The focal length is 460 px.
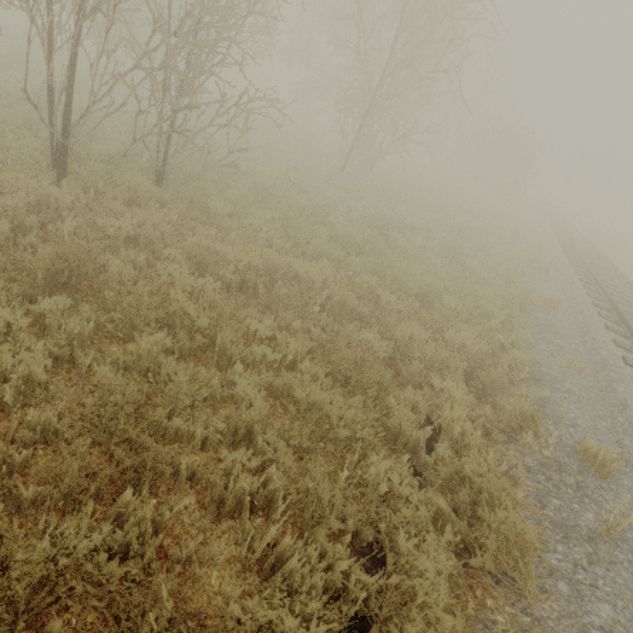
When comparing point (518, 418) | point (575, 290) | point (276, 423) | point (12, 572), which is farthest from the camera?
point (575, 290)

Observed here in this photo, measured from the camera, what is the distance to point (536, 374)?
7.15 metres

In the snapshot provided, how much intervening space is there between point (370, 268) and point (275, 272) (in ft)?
9.17

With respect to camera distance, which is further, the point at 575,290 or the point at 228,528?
the point at 575,290

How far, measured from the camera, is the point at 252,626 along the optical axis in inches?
98.2

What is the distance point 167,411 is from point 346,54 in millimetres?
33994

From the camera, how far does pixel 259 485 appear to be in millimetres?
3768

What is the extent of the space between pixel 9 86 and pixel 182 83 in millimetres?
6127

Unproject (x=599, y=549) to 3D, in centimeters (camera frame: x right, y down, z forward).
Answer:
(229, 188, 410)

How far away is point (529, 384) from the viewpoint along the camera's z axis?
6.83 metres

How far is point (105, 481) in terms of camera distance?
3.03m

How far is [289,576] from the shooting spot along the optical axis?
310 cm

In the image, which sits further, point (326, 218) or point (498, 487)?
point (326, 218)

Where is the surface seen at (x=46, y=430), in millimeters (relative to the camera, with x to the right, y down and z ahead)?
(-2064, 855, 3391)

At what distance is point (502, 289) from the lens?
9783 mm

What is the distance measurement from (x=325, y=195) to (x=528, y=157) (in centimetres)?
2903

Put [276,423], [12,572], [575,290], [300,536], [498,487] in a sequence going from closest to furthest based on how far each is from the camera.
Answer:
[12,572]
[300,536]
[498,487]
[276,423]
[575,290]

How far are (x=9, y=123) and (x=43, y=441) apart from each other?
7906 millimetres

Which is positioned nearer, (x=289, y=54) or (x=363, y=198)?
(x=363, y=198)

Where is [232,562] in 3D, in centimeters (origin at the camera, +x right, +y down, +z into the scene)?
(-60, 169, 328)

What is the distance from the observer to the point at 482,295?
9.63 m

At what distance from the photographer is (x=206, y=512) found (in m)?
3.38

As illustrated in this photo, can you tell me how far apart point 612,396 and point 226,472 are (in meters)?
6.09
